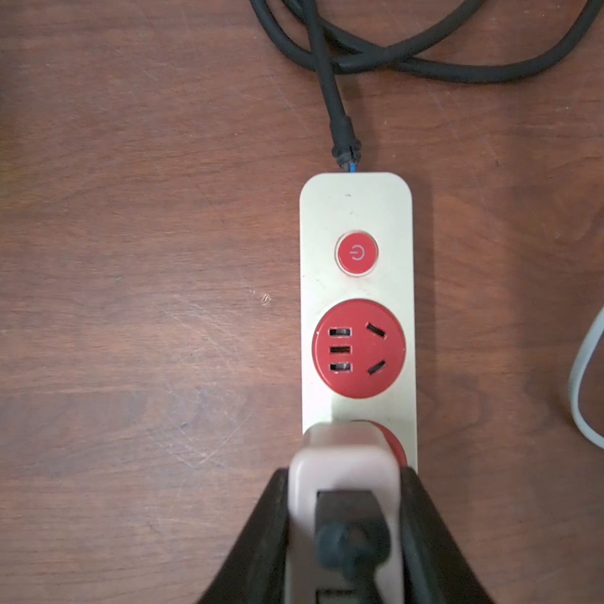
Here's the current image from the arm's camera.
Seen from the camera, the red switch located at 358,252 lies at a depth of 136 millimetres.
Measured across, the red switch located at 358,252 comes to 16 millimetres.
